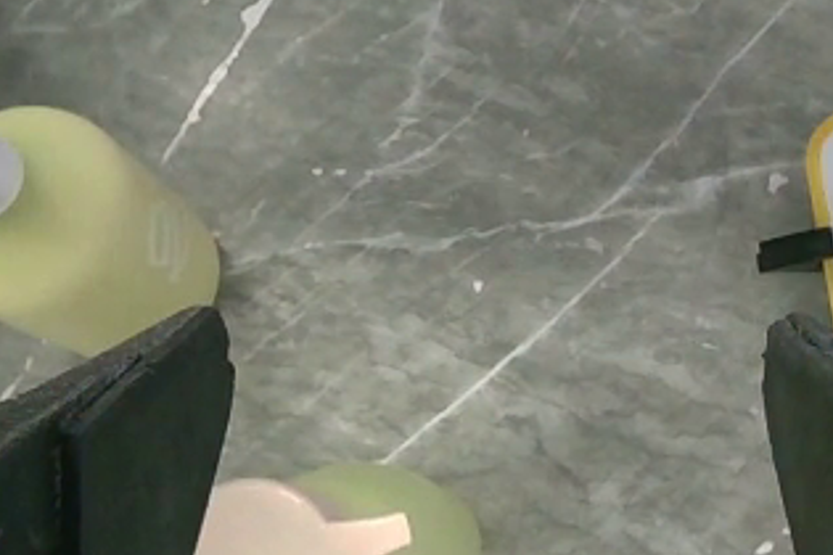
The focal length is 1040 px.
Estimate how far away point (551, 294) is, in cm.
45.6
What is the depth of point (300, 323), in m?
0.46
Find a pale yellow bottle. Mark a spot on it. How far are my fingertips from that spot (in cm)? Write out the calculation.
Where the fingertips would meet: at (513, 321), depth ≈ 14.9 cm
Pale yellow bottle: at (43, 225), depth ≈ 34.9 cm
Ahead = object depth - fingertip depth = 34.9 - 14.9 = 20.0 cm
Right of the fingertips ≈ -16.3 cm
Down from the fingertips ≈ -0.9 cm
Distance = √(ahead² + right² + down²) = √(20.0² + (-16.3)² + (-0.9)²) = 25.8 cm
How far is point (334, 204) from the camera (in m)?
0.47
